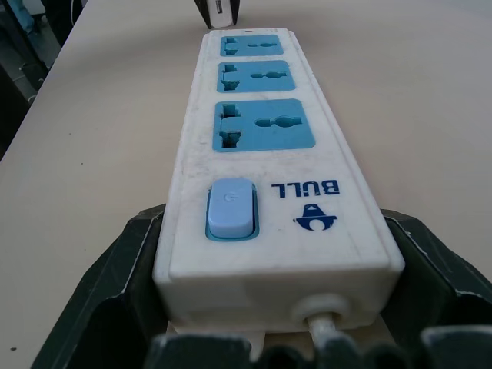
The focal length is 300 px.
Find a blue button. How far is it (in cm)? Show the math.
Location: (230, 207)
Opposite edges: (207, 209), (256, 209)
Size in pixels = 256 - 207 = 49 px
Actual size: about 1.2 cm
Depth = focal length * actual size / size in pixels = 300 * 1.2 / 49 = 7.3 cm
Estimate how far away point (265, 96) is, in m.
0.121
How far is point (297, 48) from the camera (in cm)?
16.6
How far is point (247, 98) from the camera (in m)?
0.121
